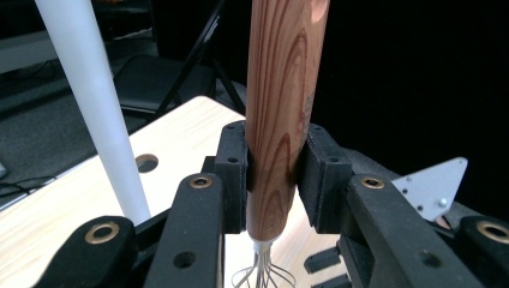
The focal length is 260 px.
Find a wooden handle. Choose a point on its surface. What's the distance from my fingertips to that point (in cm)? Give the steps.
Where the fingertips would meet: pixel (276, 161), depth ~ 11.4 cm
Wooden handle: pixel (288, 21), depth ~ 7.1 cm
Ahead = object depth - fingertip depth = 7.1 - 11.4 = -4.3 cm
Right of the fingertips ~ 0.0 cm
Down from the fingertips ~ -4.1 cm
Straight-line distance = sqrt(ahead**2 + right**2 + down**2) = sqrt((-4.3)**2 + 0.0**2 + (-4.1)**2) = 5.9 cm
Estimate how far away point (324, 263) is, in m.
0.29
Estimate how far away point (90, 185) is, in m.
0.46
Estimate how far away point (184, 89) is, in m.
1.10
